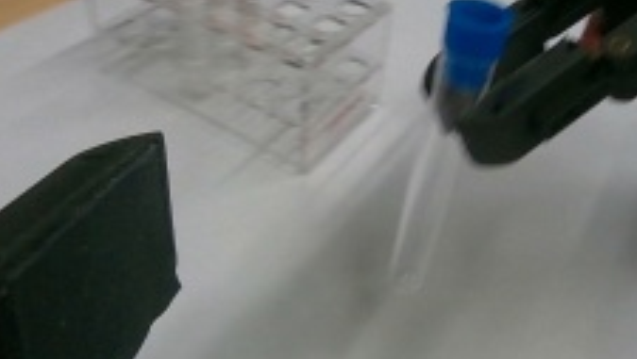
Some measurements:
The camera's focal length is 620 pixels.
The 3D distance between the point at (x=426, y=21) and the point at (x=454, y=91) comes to 12.8 inches.
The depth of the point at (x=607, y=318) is 10.9 inches.
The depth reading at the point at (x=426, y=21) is 18.2 inches.
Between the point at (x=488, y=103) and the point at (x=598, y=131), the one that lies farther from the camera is the point at (x=598, y=131).
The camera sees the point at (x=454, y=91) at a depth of 6.2 inches.
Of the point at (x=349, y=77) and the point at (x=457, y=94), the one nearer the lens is the point at (x=457, y=94).
